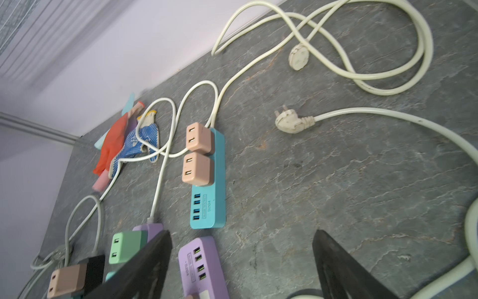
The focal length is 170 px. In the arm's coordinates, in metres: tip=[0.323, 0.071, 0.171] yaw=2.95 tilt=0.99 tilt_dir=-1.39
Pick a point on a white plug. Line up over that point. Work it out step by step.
White plug: pixel (289, 123)
Spot straight below the gripper: (296, 231)
Offset right in the image ≈ 0.013 m, after correcting for the viewing angle (in raw pixels, the point is left of the landing spot)
Offset up in the image ≈ 0.135 m
Image right, in the arm's axes = (cos(yaw), sin(yaw)) = (cos(2.95), sin(2.95)) = (-0.982, 0.190)
Image up, in the arm's axes = (-sin(yaw), cos(yaw)) = (-0.190, -0.982)
Move = offset right * image right + offset up * image up = 0.013 * (-0.982, 0.190) + 0.135 * (-0.190, -0.982) = (-0.038, -0.130) m
New position = tip + move = (0.323, 0.071) + (-0.038, -0.130) = (0.285, -0.059) m
Length of the move = sqrt((-0.038)^2 + (-0.130)^2) = 0.135 m
Lined up before moving (within 0.02 m)? 0.135 >= 0.02, so no
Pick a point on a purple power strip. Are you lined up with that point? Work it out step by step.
Purple power strip: pixel (200, 264)
Spot straight below the gripper: (296, 231)
Offset right in the image ≈ -0.132 m
Offset up in the image ≈ -0.039 m
Image right, in the arm's axes = (cos(yaw), sin(yaw)) = (cos(2.95), sin(2.95)) = (-0.982, 0.190)
Image up, in the arm's axes = (-sin(yaw), cos(yaw)) = (-0.190, -0.982)
Move = offset right * image right + offset up * image up = -0.132 * (-0.982, 0.190) + (-0.039) * (-0.190, -0.982) = (0.137, 0.013) m
New position = tip + move = (0.323, 0.071) + (0.137, 0.013) = (0.460, 0.084) m
Length of the move = sqrt(0.137^2 + 0.013^2) = 0.138 m
Lined up (within 0.02 m)? 0.138 >= 0.02, so no
